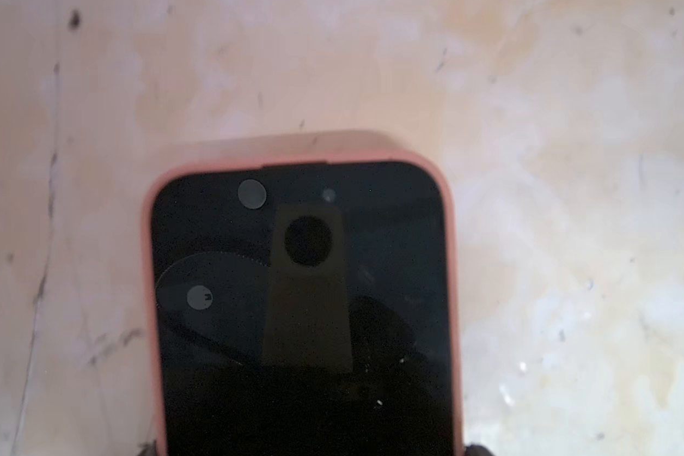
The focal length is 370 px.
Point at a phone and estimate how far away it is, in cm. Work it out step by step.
Position in the image: (301, 266)
Opposite edges: (157, 380), (458, 368)
Apparent size = √((458 - 157)² + (380 - 368)²) = 301 px
Physical size ≈ 7.1 cm
Depth = focal length × physical size / apparent size = 370 × 7.1 / 301 = 8.7 cm
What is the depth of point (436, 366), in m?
0.088
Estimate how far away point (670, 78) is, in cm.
10.1
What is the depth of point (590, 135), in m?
0.101
